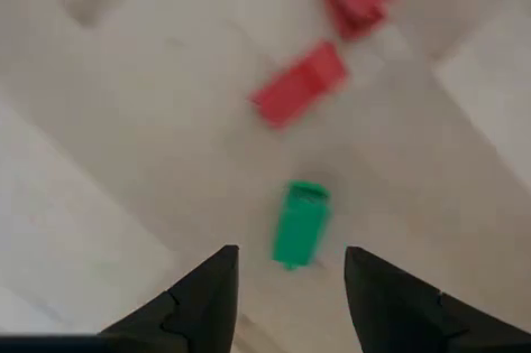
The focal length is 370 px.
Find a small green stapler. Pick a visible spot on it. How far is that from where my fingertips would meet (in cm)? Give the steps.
Where the fingertips would meet: pixel (296, 263), depth: about 10.9 cm
Small green stapler: pixel (299, 224), depth: about 15.3 cm
Forward = object depth - fingertip depth = 15.3 - 10.9 = 4.4 cm
Right of the fingertips: about 0.5 cm
Down from the fingertips: about -0.9 cm
Total distance = sqrt(forward^2 + right^2 + down^2) = sqrt(4.4^2 + 0.5^2 + (-0.9)^2) = 4.5 cm
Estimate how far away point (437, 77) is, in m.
0.150
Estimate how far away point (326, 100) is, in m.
0.152
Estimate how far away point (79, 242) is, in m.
0.166
